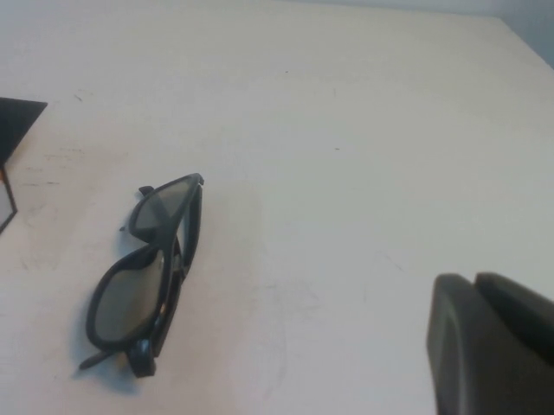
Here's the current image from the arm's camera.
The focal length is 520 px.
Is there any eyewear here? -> Yes, a pair of sunglasses is in view.
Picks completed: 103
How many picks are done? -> 103 picks.
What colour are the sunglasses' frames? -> The frames are black.
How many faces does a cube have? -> A cube has six faces.
Tell me if point (82,137) is nearer to the camera than 20 cm. (yes/no) -> no
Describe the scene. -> A pair of dark sunglasses lies on a pale, mostly bare surface. Part of a dark object shows at the left edge, and dark rounded gripper fingers reach in from the lower right.
Is the distance from the camera to point (542,23) smaller than the distance from the camera to the point at (14,130)? (yes/no) -> no
